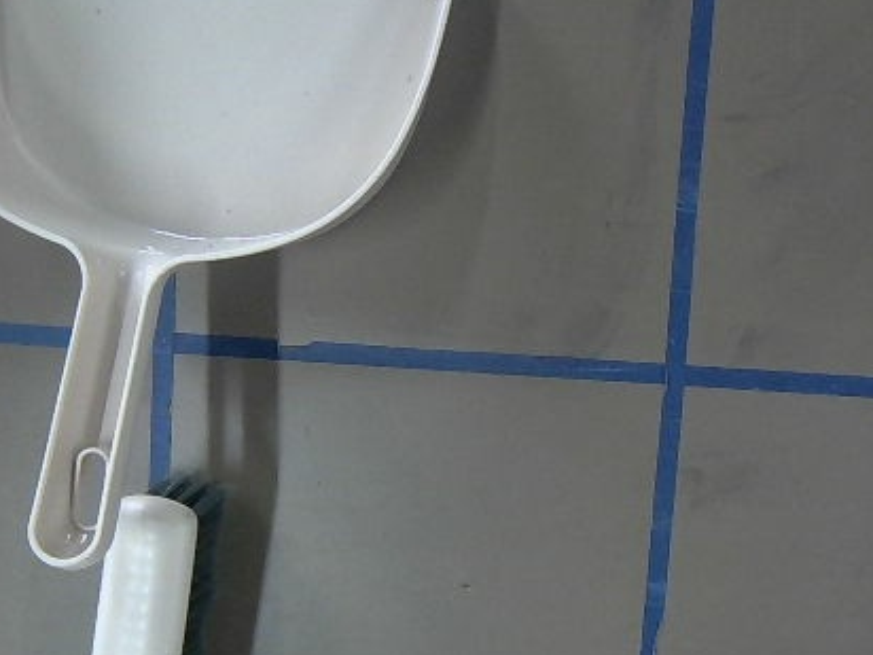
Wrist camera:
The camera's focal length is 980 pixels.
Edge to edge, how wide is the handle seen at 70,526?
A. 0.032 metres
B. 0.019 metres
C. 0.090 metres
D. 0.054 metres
A. 0.032 metres
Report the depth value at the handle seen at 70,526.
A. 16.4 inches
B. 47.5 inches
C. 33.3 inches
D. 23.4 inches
A. 16.4 inches
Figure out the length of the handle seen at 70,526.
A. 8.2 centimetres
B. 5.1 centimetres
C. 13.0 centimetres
C. 13.0 centimetres
